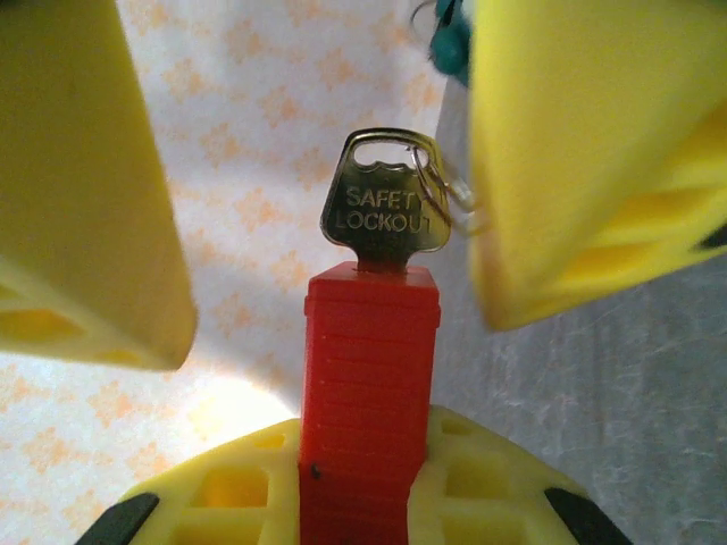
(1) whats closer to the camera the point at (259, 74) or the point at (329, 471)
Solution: the point at (329, 471)
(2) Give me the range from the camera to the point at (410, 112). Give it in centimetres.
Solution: 63.1 centimetres
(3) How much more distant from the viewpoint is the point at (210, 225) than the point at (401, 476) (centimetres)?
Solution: 52.1 centimetres
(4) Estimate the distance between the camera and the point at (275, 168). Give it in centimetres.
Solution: 60.2 centimetres
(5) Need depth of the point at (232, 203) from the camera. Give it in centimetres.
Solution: 59.3 centimetres
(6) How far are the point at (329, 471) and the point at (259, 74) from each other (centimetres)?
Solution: 62.0 centimetres
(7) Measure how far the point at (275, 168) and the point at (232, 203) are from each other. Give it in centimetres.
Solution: 7.5 centimetres
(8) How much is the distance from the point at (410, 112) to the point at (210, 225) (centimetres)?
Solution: 31.7 centimetres
